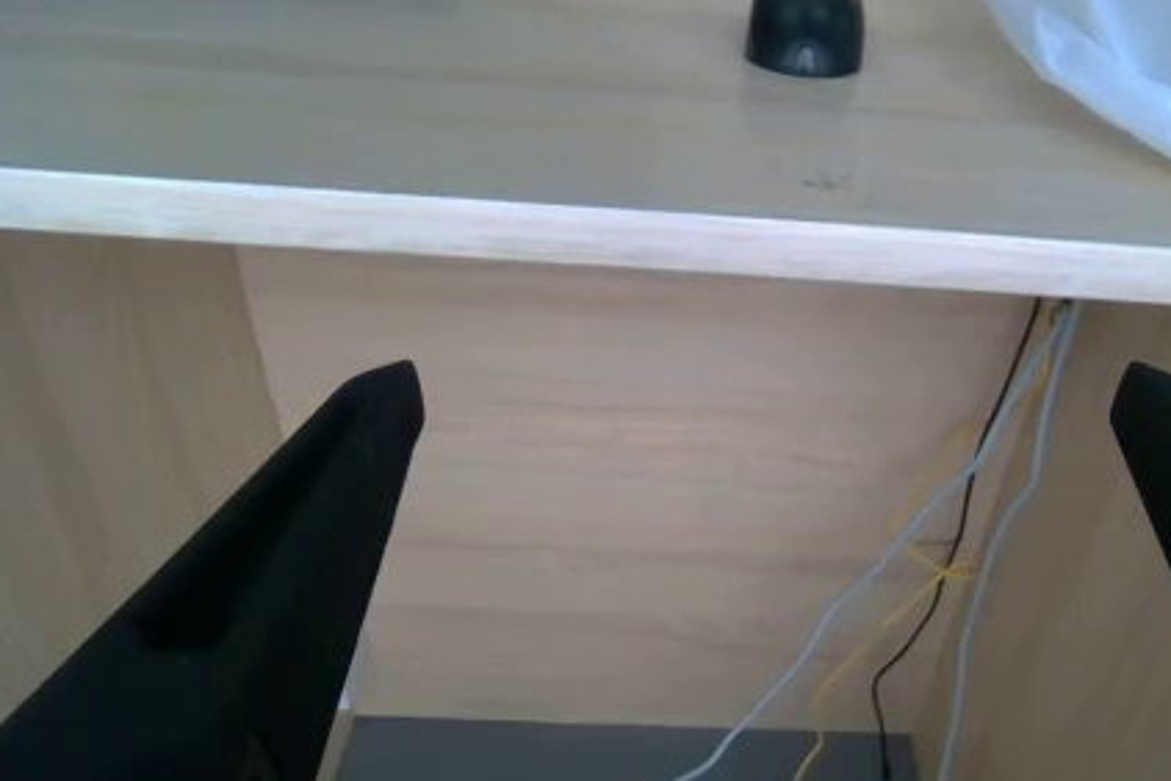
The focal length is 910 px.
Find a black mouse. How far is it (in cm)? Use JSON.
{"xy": [804, 31], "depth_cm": 38.0}
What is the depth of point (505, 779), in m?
1.115
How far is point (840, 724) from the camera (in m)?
1.168
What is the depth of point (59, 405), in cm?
56.7
